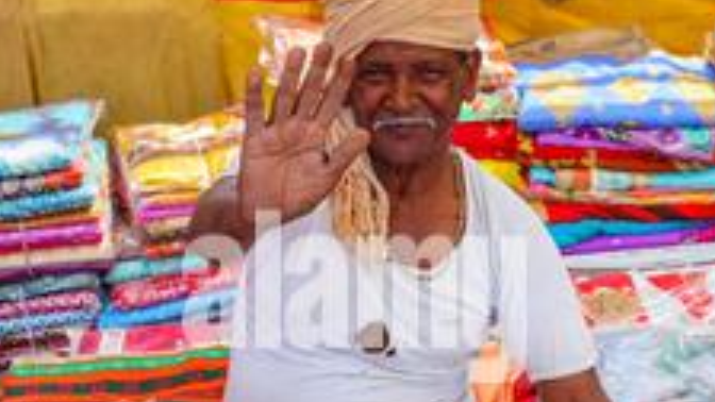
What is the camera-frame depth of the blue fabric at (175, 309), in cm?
431.2
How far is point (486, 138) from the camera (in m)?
4.488
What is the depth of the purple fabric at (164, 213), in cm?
437.5
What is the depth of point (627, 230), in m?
4.496
